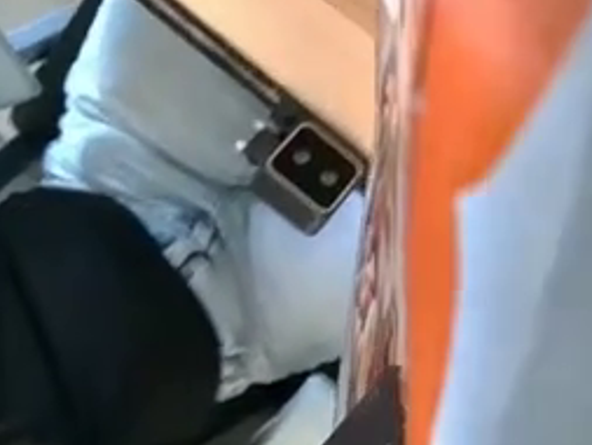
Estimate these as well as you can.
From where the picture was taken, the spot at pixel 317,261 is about 81.1 cm away.
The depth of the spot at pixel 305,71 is 42.7 cm.
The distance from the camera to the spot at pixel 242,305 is 82.8 cm.
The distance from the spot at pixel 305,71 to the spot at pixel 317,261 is 40.4 cm.
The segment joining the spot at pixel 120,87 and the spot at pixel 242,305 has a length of 25.4 cm.
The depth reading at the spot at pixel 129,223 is 82.4 cm.
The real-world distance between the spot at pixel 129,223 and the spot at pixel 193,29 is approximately 40.7 cm.
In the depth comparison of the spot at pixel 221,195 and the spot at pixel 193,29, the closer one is the spot at pixel 193,29.
